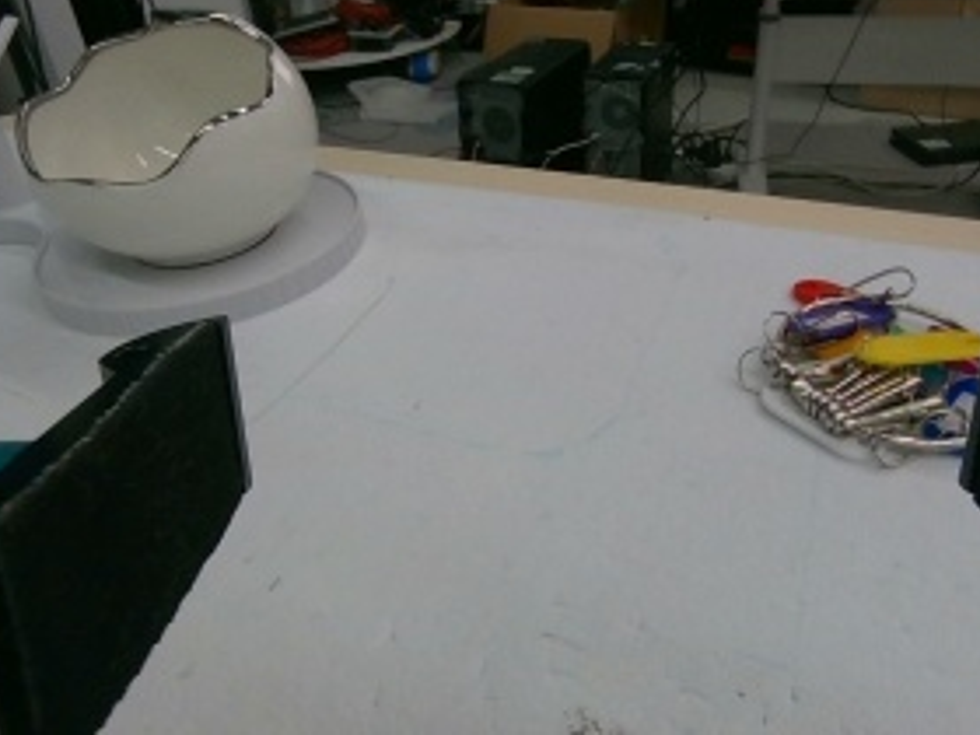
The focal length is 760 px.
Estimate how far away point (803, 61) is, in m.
1.738
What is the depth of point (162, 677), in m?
0.206
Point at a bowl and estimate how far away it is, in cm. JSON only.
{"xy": [127, 131], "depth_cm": 40.5}
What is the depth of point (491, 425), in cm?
28.5
